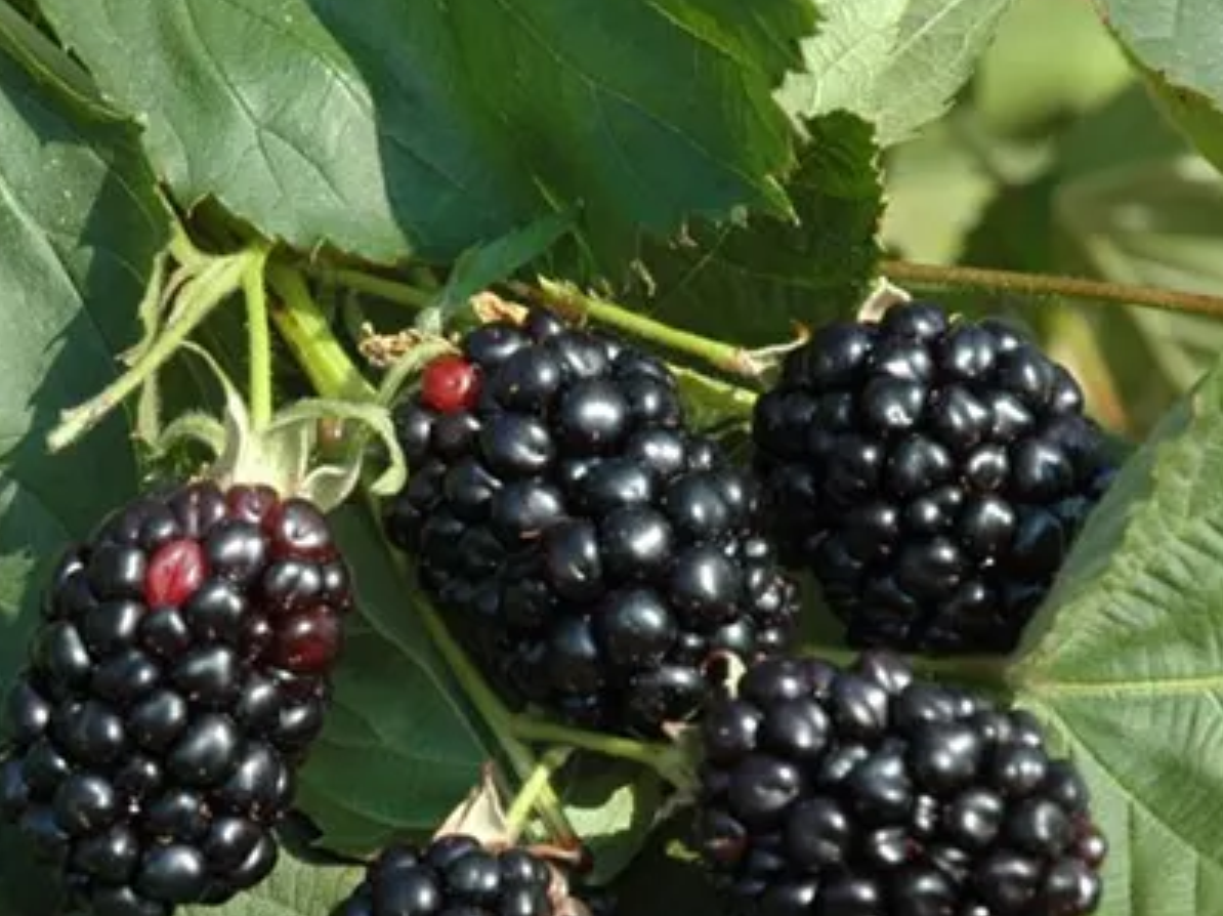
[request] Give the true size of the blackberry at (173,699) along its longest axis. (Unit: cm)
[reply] It comes to about 2.6 centimetres.
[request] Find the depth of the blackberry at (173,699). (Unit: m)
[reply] Roughly 0.269 metres.
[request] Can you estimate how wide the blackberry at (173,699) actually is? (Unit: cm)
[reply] roughly 1.7 centimetres
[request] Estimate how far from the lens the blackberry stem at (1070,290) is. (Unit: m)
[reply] 0.317 metres from the camera.
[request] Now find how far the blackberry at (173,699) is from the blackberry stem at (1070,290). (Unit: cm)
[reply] 8.0 centimetres
